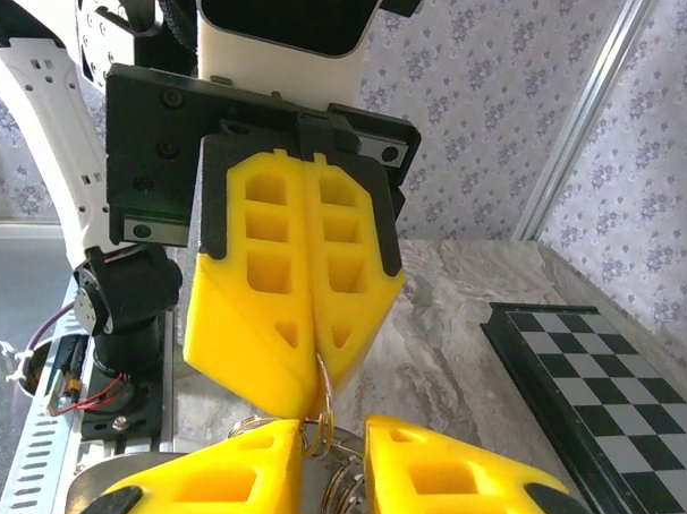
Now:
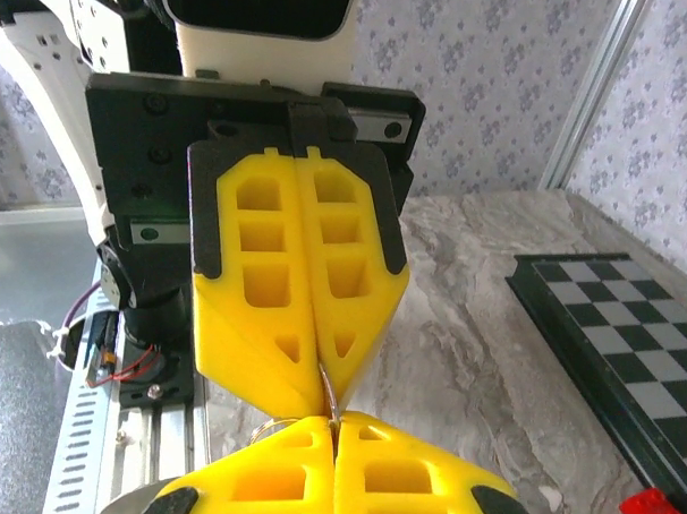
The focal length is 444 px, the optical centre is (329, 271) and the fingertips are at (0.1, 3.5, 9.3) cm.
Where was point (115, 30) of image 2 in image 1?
[123, 46]
